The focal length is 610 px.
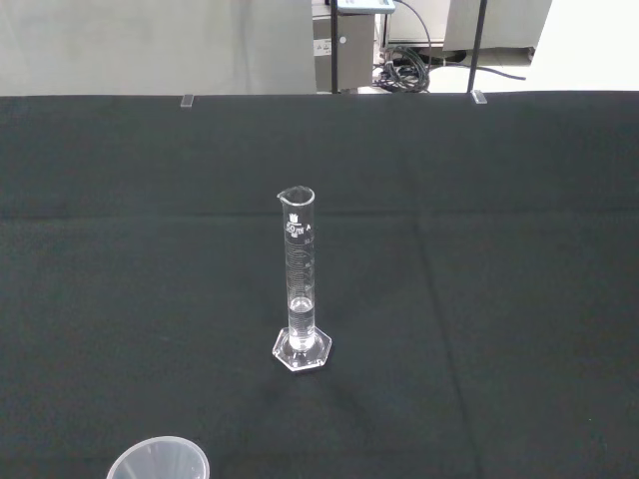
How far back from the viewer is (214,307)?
67.3cm

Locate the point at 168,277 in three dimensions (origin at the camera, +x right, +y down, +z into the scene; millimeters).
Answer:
(-179, 43, 709)

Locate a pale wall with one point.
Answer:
[150, 45]

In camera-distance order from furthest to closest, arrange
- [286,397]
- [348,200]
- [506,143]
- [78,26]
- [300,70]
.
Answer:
1. [300,70]
2. [78,26]
3. [506,143]
4. [348,200]
5. [286,397]

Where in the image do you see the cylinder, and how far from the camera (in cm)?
(297,284), 55.7 cm

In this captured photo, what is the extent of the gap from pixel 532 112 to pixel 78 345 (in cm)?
78.1

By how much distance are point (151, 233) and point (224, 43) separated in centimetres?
119.7

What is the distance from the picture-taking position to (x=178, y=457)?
0.42 metres

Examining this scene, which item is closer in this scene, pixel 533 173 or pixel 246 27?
pixel 533 173

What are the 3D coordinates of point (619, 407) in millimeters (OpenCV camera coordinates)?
(282, 159, 584)

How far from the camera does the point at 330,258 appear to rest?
28.97 inches

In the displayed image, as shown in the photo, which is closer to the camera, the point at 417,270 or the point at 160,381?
the point at 160,381

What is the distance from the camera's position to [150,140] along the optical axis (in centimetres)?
93.8

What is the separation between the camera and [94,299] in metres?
0.68

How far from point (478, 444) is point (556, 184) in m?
0.45

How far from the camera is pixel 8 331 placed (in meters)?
0.65

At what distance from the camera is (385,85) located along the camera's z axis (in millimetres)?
2473

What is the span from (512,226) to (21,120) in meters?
0.77

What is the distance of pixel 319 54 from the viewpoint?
2.10m
